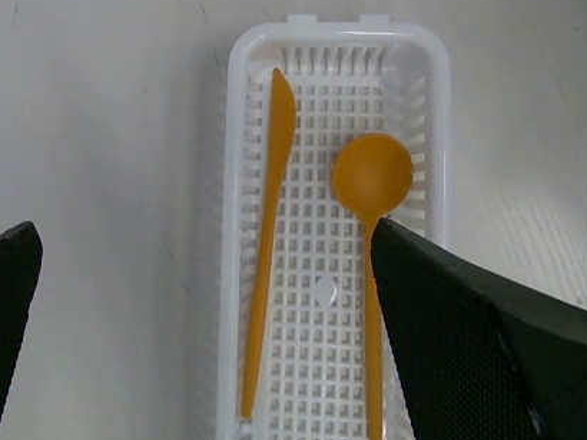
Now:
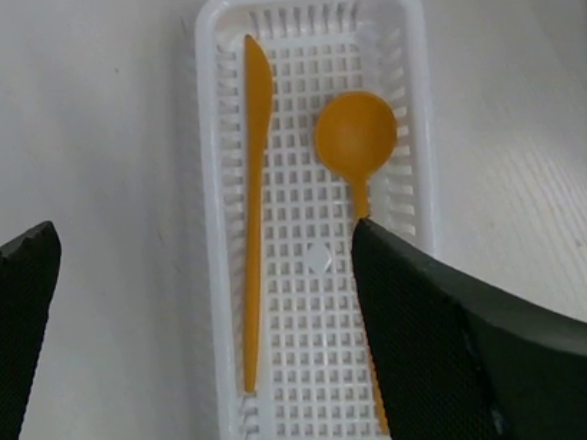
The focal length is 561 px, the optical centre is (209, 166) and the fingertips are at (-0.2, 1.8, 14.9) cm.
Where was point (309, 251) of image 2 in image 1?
[317, 284]
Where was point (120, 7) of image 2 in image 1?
[156, 30]
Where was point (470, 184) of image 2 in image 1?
[478, 233]
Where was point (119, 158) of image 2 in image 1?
[138, 174]
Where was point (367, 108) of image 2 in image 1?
[386, 150]
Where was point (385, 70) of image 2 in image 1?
[406, 116]
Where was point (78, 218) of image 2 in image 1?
[89, 228]
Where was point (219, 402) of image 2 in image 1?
[218, 424]
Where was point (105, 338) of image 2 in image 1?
[105, 350]
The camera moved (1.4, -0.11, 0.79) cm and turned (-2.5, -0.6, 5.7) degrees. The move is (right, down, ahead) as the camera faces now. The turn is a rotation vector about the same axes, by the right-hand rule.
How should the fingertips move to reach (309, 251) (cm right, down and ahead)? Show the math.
In image 1: (317, 284)
Lens distortion: small
Without the rotation = (317, 284) rotated by (2.5, 0.6, -5.7) degrees = (332, 247)
Parallax in x = 332 − 309 = 23 px
Pixels from centre = 332 − 209 = 123 px
Depth = (focal length × move right − pixels from centre × move ahead) / parallax = (561 × 1.4 − 123 × 0.79) / 23 = (785.4 − 97.17) / 23 = 688.23 / 23 = 29.9 cm
Right of the camera = (x − centre x) × depth / focal length = (309 − 209) × 29.9 / 561 = 5.3 cm
Down from the camera = (y − centre y) × depth / focal length = (251 − 166) × 29.9 / 561 = 4.5 cm
From the fingertips = (right, down, depth) − fingertips = (5.3, 4.5, 29.9) − (-0.2, 1.8, 14.9) = (5.5, 2.7, 15.0) cm
If I closed now, would that point be between the fingertips? no
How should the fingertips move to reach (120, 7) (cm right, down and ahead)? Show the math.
In image 1: (156, 30)
Lens distortion: small
Without the rotation = (156, 30) rotated by (2.5, 0.6, -5.7) degrees = (147, 10)
Parallax in x = 147 − 120 = 27 px
Pixels from centre = 147 − 209 = -62 px
Depth = (focal length × move right − pixels from centre × move ahead) / parallax = (561 × 1.4 − (-62) × 0.79) / 27 = (785.4 − (-48.98)) / 27 = 834.38 / 27 = 30.9 cm
Right of the camera = (x − centre x) × depth / focal length = (120 − 209) × 30.9 / 561 = -4.9 cm
Down from the camera = (y − centre y) × depth / focal length = (7 − 166) × 30.9 / 561 = -8.8 cm
From the fingertips = (right, down, depth) − fingertips = (-4.9, -8.8, 30.9) − (-0.2, 1.8, 14.9) = (-4.7, -10.6, 16.0) cm
If I closed now, would that point be between the fingertips? no
